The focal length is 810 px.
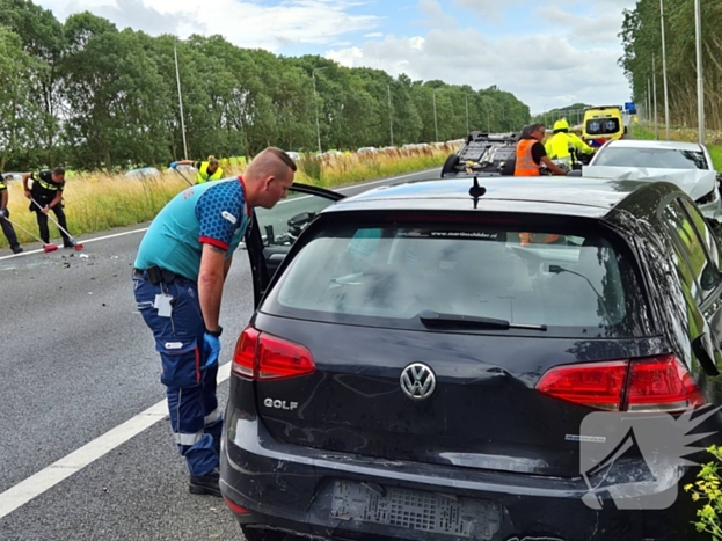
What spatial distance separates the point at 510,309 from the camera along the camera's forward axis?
2.58 meters

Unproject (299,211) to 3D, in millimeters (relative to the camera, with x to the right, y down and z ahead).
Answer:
(-408, -392, 5376)

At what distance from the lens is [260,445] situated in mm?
2810

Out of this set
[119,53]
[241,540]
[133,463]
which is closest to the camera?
[241,540]

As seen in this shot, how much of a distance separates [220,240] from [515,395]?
1.62 meters

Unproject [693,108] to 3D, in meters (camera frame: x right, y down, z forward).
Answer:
(31.12, -15.18, 76.08)

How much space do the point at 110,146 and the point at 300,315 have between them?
47.6 metres

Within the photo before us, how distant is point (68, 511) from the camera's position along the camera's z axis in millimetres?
3769

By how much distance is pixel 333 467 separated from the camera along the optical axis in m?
2.65

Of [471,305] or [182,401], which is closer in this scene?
[471,305]

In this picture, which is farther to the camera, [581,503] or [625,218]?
[625,218]

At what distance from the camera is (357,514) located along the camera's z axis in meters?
2.60

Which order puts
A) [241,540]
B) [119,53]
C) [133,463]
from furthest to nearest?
[119,53], [133,463], [241,540]

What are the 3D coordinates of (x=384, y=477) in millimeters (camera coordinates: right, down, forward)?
(73, 655, 2563)

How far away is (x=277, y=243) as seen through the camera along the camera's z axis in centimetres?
507

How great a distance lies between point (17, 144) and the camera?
40172 mm

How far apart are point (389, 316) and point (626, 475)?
87 centimetres

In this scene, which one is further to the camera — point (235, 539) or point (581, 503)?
point (235, 539)

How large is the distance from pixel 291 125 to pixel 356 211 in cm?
6159

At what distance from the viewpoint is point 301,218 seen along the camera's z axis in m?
5.28

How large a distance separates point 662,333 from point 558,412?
0.41 metres

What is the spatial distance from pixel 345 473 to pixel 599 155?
1213cm

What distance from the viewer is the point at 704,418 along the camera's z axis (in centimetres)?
251
